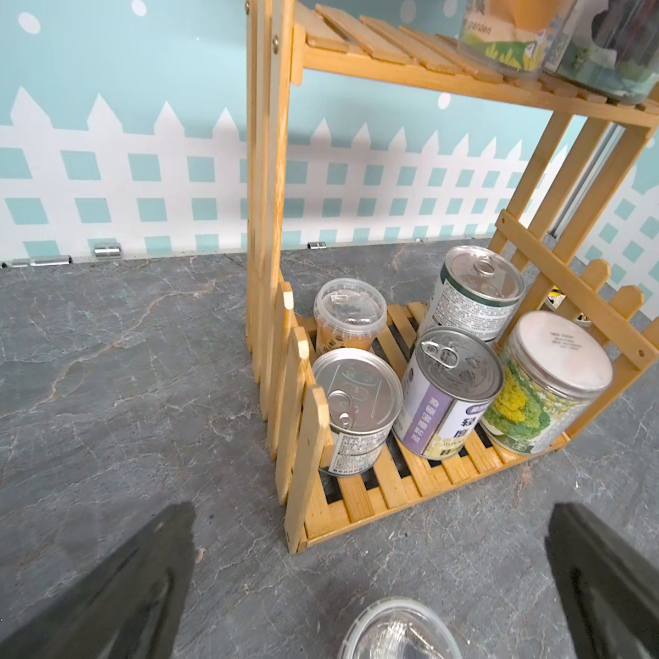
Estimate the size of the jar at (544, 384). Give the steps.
Actual span ≈ 12.4 cm
Edge pixels: (505, 448), (580, 327)
Span in pixels = √((580 − 505)² + (448 − 327)²) = 142 px
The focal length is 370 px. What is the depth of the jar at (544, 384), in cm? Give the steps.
Distance from the camera = focal length × actual span / span in pixels = 370 × 12.4 / 142 = 32.3 cm
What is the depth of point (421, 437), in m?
0.311
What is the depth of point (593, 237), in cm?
79.0
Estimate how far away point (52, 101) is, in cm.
35.5
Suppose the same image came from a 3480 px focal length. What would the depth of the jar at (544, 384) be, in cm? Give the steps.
Distance from the camera = focal length × actual span / span in pixels = 3480 × 12.4 / 142 = 303.9 cm
